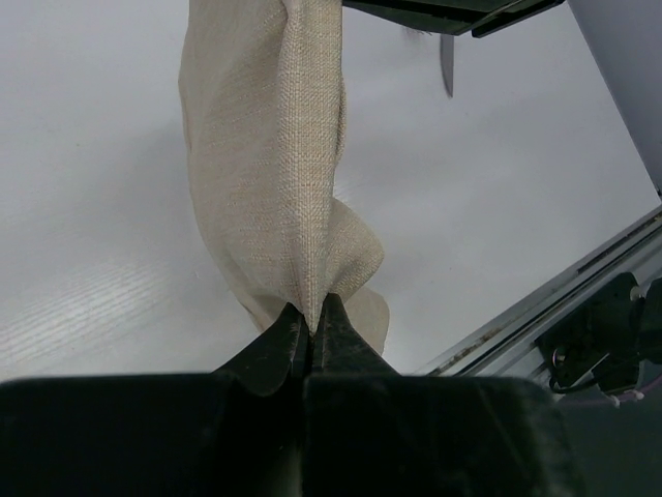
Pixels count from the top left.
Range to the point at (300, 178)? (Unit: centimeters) 11.8 cm.
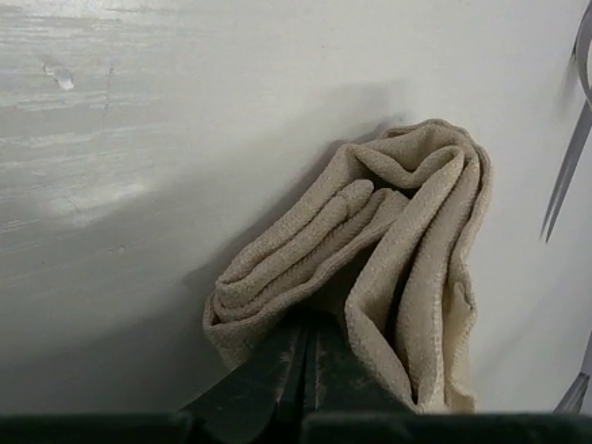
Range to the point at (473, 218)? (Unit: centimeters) 13.4 cm.
